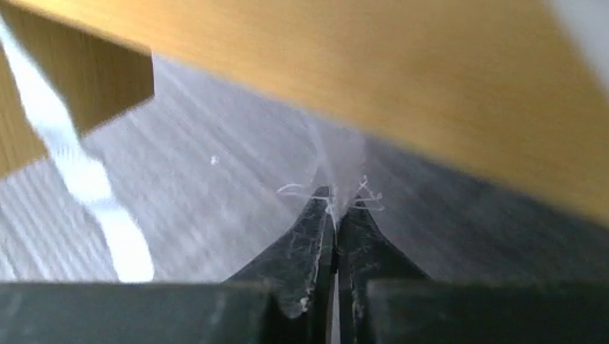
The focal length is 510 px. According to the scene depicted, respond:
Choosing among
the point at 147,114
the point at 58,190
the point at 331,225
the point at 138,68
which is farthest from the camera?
the point at 147,114

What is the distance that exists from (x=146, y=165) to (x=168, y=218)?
0.034 m

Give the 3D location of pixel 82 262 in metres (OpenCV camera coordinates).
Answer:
(-0.084, 0.034, 0.202)

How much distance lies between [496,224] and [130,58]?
0.153 m

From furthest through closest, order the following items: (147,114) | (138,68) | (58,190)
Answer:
1. (147,114)
2. (58,190)
3. (138,68)

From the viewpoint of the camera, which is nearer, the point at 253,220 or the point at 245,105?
the point at 253,220

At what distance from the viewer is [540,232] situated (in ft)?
0.666

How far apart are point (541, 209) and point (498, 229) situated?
23 millimetres

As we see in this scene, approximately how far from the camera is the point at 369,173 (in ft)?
0.744

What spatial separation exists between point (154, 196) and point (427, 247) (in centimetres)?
11.7

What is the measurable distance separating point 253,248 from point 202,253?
0.020m

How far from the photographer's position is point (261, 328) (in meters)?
0.037

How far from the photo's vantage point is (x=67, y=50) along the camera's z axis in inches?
4.83

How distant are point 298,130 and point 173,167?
0.198ft

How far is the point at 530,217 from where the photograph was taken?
208 mm

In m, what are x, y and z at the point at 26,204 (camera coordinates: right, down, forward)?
(-0.116, 0.013, 0.221)

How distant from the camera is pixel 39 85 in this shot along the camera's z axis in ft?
0.380

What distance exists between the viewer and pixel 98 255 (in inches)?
8.01

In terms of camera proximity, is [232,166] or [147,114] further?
[147,114]

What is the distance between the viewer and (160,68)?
0.280m

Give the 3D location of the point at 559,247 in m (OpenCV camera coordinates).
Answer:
(0.103, 0.031, 0.197)

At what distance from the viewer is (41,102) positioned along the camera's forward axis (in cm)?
11.9

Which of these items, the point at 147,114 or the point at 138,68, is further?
the point at 147,114
